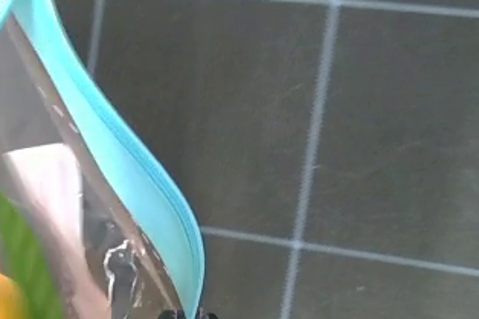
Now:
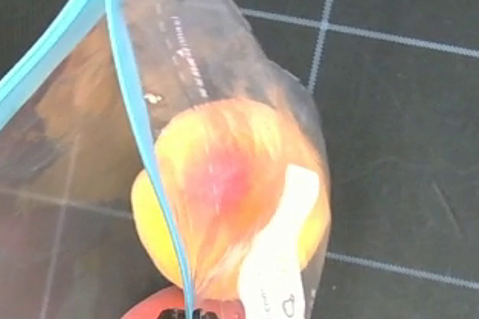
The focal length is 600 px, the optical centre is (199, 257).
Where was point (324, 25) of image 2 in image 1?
[335, 1]
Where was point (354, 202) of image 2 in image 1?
[379, 194]
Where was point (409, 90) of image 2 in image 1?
[436, 65]
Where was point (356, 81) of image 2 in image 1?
[374, 60]
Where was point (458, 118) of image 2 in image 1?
out of view
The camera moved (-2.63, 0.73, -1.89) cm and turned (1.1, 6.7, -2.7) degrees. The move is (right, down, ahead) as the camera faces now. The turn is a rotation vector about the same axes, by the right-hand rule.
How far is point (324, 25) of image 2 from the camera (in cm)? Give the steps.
Same point in image 1: (335, 1)
Lens distortion: small
With the camera's turn undone = (335, 1) rotated by (-1.1, -6.7, 2.7) degrees = (273, 24)
Disparity in x = 273 − 324 = -51 px
Pixels from centre = 273 − 199 = 74 px
Depth = (focal length × move right − pixels from centre × move ahead) / disparity = (600 × (-2.63) − 74 × (-1.89)) / (-51) = (-1578 − (-139.86)) / (-51) = -1438.14 / (-51) = 28.2 cm
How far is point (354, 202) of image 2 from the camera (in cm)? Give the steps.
Same point in image 1: (379, 194)
Lens distortion: small
With the camera's turn undone = (379, 194) rotated by (-1.1, -6.7, 2.7) degrees = (307, 214)
Disparity in x = 307 − 354 = -47 px
Pixels from centre = 307 − 199 = 108 px
Depth = (focal length × move right − pixels from centre × move ahead) / disparity = (600 × (-2.63) − 108 × (-1.89)) / (-47) = (-1578 − (-204.12)) / (-47) = -1373.88 / (-47) = 29.2 cm
